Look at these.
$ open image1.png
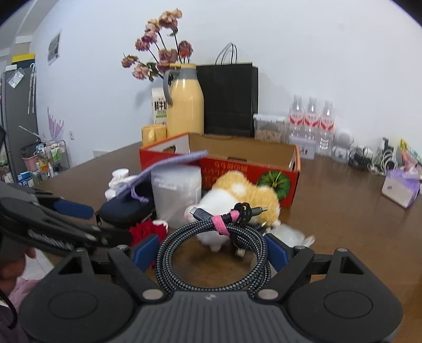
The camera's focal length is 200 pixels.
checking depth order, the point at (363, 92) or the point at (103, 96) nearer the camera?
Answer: The point at (363, 92)
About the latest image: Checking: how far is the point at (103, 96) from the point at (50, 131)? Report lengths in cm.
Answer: 120.4 centimeters
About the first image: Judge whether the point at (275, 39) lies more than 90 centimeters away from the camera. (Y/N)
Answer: N
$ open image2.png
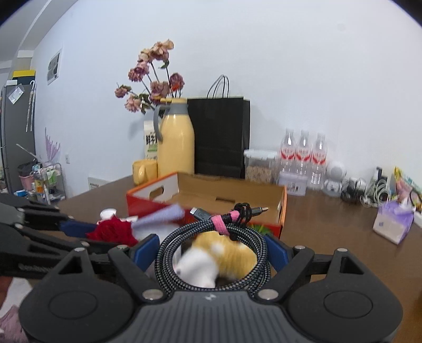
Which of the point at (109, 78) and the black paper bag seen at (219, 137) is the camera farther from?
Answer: The point at (109, 78)
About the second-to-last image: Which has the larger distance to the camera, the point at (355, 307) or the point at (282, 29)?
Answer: The point at (282, 29)
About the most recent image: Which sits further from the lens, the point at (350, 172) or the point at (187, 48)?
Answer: The point at (187, 48)
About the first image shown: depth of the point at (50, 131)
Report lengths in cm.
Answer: 159.8 centimeters
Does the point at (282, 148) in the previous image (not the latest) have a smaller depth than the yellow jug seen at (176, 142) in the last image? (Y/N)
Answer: Y
